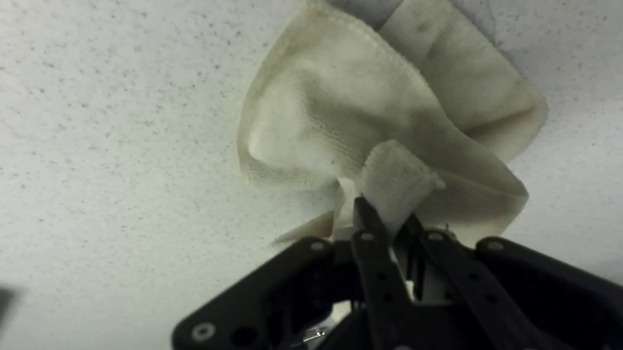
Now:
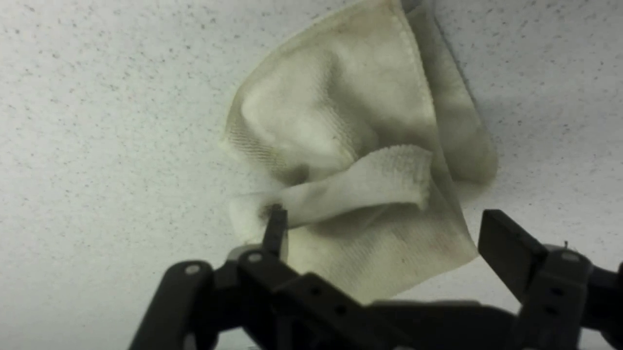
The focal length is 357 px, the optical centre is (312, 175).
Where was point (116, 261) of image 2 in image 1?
[181, 277]
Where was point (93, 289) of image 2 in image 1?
[164, 304]
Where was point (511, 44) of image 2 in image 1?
out of view
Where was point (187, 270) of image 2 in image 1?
on the gripper
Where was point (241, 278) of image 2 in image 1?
on the gripper
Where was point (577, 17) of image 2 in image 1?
out of view
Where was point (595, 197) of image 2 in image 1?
out of view
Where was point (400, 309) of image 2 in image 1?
on the gripper
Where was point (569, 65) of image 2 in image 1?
out of view
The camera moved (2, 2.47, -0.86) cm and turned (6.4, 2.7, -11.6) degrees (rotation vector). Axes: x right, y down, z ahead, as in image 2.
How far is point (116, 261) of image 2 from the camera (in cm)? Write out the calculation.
In image 1: (181, 277)
Lens distortion: small
Without the rotation = (181, 277) rotated by (-6.4, -2.7, 11.6) degrees = (133, 292)
Shift in y = 292 - 261 = 31 px
Pixels from centre = 292 - 175 = 117 px
Depth = (focal length * move down - pixels from centre * move ahead) / shift = (357 * 2.47 - 117 * (-0.86)) / 31 = (881.79 - (-100.62)) / 31 = 982.41 / 31 = 31.7 cm
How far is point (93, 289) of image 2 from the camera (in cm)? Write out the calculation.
In image 1: (164, 304)
Lens distortion: small
Without the rotation = (164, 304) rotated by (-6.4, -2.7, 11.6) degrees = (108, 317)
Shift in y = 317 - 289 = 28 px
Pixels from centre = 317 - 175 = 142 px
Depth = (focal length * move down - pixels from centre * move ahead) / shift = (357 * 2.47 - 142 * (-0.86)) / 28 = (881.79 - (-122.12)) / 28 = 1003.91 / 28 = 35.9 cm
